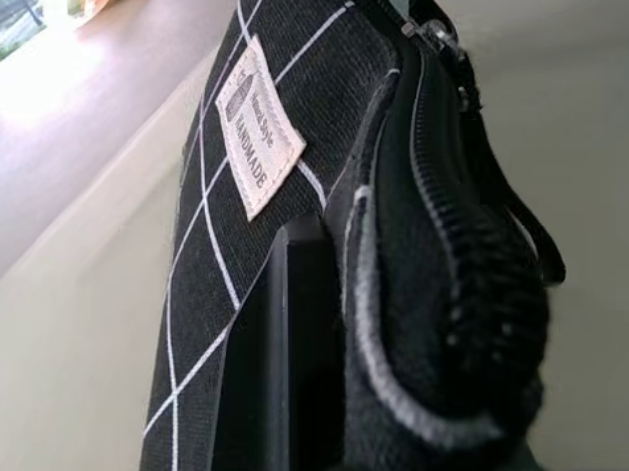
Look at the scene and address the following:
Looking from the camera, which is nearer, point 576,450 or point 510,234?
point 510,234

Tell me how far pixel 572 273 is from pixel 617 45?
0.329 feet

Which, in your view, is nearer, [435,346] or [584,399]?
[435,346]

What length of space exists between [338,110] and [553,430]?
0.249ft

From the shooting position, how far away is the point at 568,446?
3.80 inches

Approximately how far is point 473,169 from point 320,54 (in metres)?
0.052

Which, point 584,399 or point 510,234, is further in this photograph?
point 584,399

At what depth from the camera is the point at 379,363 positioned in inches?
2.65

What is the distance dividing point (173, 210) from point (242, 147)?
0.065 metres

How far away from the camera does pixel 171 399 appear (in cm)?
12.8

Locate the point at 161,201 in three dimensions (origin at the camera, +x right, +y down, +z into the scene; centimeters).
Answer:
(-6.1, -1.4, 20.5)

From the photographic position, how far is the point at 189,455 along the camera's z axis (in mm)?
112

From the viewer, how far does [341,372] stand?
0.078 meters

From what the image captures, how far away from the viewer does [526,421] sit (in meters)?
0.057

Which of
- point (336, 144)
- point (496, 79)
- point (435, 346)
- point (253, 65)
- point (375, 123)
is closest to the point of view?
point (435, 346)

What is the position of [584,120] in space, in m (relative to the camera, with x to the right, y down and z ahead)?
(0.080, -0.034, 0.156)

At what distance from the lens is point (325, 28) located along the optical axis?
12.2 centimetres

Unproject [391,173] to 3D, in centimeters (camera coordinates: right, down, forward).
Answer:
(1.2, -1.0, 8.1)

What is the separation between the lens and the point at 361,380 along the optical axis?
0.069m

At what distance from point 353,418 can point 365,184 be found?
35 mm

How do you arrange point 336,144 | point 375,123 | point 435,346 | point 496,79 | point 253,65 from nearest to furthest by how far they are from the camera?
point 435,346
point 375,123
point 336,144
point 253,65
point 496,79

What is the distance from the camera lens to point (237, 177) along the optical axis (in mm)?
142

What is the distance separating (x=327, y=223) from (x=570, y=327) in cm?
5.7
